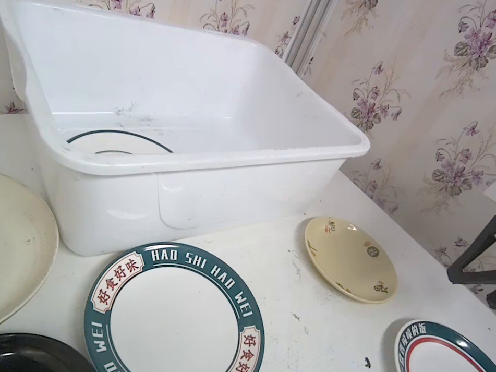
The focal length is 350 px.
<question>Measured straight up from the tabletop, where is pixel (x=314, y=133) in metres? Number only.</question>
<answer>0.104</answer>
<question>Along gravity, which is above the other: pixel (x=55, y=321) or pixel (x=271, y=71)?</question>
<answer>pixel (x=271, y=71)</answer>
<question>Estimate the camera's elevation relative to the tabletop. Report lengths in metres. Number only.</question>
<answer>0.324</answer>
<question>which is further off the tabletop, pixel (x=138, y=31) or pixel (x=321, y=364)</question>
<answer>pixel (x=138, y=31)</answer>
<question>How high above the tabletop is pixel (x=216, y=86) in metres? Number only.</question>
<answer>0.062</answer>
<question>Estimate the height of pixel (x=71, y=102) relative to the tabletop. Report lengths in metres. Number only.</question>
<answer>0.023</answer>
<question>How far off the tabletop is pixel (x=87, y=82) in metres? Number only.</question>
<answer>0.051</answer>
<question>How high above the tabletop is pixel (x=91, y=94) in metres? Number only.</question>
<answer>0.034</answer>
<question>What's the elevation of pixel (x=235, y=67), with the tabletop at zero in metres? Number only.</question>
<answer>0.100</answer>
